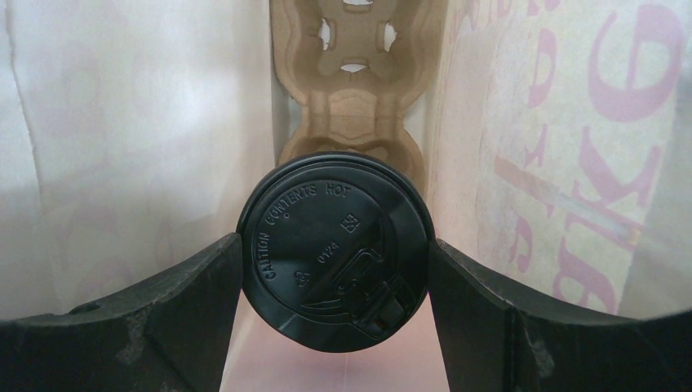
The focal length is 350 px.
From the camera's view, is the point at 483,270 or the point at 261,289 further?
the point at 261,289

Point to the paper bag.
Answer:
[563, 163]

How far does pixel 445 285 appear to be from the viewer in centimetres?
11.9

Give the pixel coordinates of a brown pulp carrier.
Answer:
[352, 98]

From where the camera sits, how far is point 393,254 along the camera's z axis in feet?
0.451

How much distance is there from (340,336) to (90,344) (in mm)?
102

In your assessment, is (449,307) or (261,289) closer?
(449,307)

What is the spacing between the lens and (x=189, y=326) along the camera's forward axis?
9.3 cm

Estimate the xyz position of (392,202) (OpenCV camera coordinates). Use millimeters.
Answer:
(20, 1, 137)

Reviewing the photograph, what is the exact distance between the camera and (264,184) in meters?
0.140

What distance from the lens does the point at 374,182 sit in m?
0.138

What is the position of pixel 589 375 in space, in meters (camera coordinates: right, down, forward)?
(0.040, 0.028, 0.056)

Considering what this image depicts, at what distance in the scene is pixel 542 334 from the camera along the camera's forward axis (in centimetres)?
6.3

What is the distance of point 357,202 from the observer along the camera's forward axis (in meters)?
0.138

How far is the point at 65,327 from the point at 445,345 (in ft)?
0.346

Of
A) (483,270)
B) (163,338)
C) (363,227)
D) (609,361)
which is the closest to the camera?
(609,361)

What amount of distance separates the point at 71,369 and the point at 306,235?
9.0 centimetres

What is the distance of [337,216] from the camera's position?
13.9 cm

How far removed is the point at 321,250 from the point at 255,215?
0.029 m
